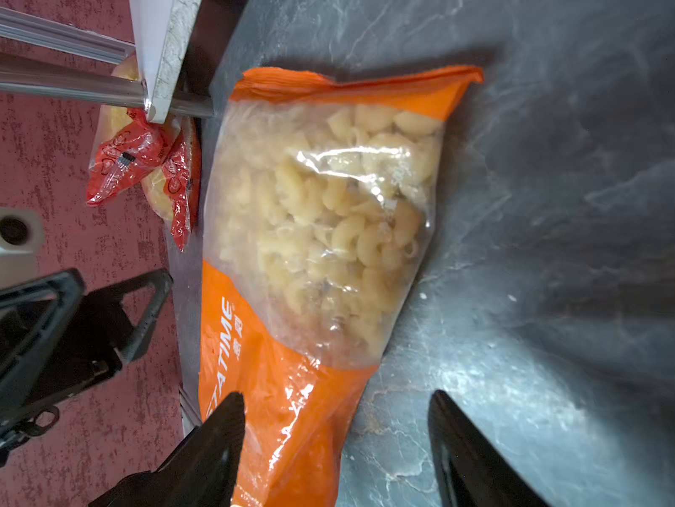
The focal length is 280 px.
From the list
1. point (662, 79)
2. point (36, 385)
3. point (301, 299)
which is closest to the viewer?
point (662, 79)

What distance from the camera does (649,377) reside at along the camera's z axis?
0.279 feet

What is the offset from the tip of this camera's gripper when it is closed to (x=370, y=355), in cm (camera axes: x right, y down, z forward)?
(1.8, -0.5, 3.7)

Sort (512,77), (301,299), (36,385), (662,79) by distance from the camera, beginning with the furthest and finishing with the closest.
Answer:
(36,385) > (301,299) > (512,77) > (662,79)

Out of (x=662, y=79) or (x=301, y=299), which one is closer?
(x=662, y=79)

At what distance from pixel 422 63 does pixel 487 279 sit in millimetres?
93

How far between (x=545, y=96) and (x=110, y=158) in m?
0.41

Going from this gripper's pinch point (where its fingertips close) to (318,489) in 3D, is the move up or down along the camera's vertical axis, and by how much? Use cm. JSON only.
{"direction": "down", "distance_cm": 6.5}

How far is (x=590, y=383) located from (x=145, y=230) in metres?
0.77

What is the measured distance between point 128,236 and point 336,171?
27.04 inches

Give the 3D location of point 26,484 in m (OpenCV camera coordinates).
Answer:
(-0.561, 0.390, 0.511)

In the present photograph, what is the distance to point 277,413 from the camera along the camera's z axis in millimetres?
140

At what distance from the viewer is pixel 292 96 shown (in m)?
0.16

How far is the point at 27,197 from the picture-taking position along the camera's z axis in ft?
1.74

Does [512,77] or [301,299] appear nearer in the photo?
[512,77]

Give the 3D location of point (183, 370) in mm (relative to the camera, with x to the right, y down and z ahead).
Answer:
(-329, 232, 606)

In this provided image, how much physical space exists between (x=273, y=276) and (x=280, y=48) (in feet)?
0.55

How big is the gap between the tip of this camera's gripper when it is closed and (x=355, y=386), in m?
0.04

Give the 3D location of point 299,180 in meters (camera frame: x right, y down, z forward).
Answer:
(-0.018, -0.033, 0.134)

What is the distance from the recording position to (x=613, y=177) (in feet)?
0.28

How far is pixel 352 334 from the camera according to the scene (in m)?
0.13

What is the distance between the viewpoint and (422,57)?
0.13 meters

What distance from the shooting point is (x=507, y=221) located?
10.8cm

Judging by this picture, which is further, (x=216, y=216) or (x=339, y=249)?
(x=216, y=216)

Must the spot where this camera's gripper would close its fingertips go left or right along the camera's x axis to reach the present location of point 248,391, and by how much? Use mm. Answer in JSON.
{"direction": "left", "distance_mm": 46}

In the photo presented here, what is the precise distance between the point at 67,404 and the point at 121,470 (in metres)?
0.17

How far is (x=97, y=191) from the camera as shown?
0.33 meters
